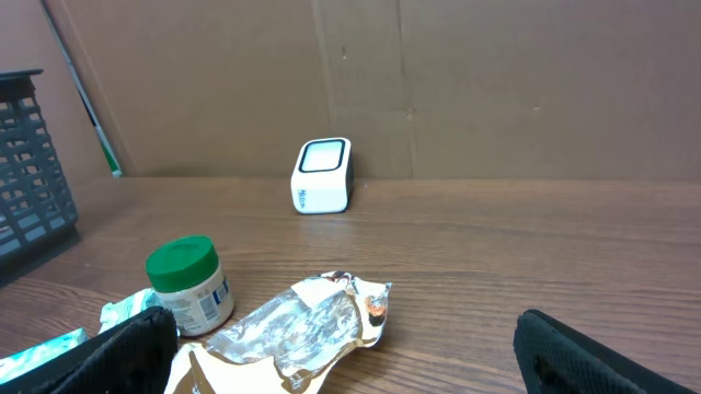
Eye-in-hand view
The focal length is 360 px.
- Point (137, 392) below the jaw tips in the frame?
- Yes.
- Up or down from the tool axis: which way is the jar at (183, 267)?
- Down.
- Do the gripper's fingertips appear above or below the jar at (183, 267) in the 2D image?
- Below.
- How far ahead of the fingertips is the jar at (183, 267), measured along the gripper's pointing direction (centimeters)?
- Approx. 19.8 cm.
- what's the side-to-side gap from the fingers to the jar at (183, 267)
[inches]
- Left: 6.0 in.
